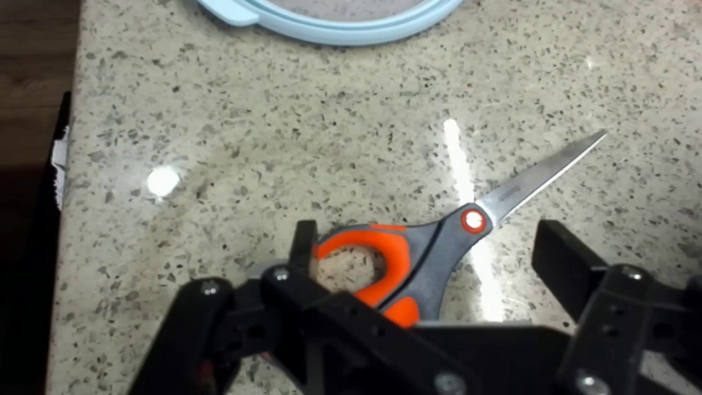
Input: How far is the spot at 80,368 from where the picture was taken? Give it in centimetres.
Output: 15.7 cm
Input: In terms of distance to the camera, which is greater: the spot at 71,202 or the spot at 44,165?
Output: the spot at 44,165
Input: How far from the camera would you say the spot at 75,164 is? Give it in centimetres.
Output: 18.3 cm
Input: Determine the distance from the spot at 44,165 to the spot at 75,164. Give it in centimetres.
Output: 105.1 cm
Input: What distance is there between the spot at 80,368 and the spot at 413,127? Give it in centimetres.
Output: 18.1 cm
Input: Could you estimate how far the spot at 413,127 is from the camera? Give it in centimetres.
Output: 21.2 cm
